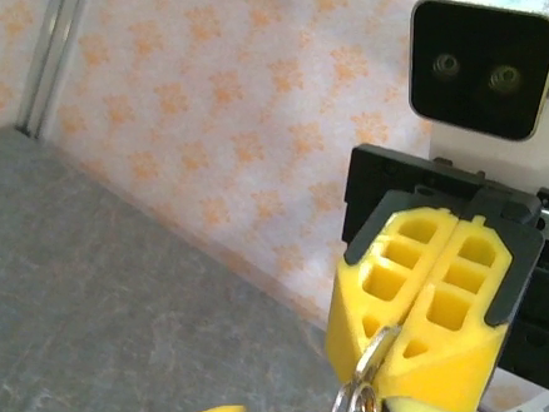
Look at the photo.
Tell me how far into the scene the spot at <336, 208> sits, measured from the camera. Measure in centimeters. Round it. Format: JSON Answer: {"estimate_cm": 76}
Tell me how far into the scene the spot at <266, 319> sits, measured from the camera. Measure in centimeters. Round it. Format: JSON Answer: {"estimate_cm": 70}
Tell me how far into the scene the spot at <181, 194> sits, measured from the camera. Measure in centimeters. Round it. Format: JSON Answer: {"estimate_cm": 84}
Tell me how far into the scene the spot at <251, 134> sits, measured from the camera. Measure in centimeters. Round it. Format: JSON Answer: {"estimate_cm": 77}
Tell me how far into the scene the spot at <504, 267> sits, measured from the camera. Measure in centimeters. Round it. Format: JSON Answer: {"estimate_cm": 14}
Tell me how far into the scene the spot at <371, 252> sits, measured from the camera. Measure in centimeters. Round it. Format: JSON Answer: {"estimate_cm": 15}
